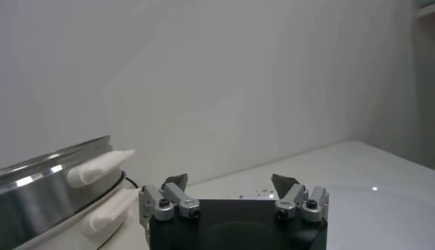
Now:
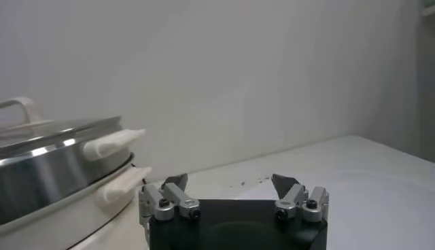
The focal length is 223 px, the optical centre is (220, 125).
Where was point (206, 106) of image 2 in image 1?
[202, 117]
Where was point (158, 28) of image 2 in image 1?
[151, 42]
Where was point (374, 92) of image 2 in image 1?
[371, 97]
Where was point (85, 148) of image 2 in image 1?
[70, 175]
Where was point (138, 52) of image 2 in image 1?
[132, 66]
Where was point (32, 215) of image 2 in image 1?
[16, 248]
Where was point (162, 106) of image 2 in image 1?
[158, 119]
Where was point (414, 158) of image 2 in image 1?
[414, 166]
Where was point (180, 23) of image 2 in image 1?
[173, 36]
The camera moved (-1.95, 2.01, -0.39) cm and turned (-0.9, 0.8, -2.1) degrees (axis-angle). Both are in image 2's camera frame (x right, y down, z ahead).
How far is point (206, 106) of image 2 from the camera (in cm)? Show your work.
In image 1: (202, 117)
Lens distortion: small
Without the rotation = (202, 117) rotated by (0.9, -0.8, 2.1) degrees = (199, 113)
Parallax in x = 199 − 206 = -7 px, too small to triangulate
Depth by eye ≈ 63.2 cm
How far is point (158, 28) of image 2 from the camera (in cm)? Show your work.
In image 1: (151, 42)
Lens distortion: small
Without the rotation = (151, 42) rotated by (0.9, -0.8, 2.1) degrees = (150, 35)
Parallax in x = 150 − 158 = -8 px, too small to triangulate
Depth by eye ≈ 60.8 cm
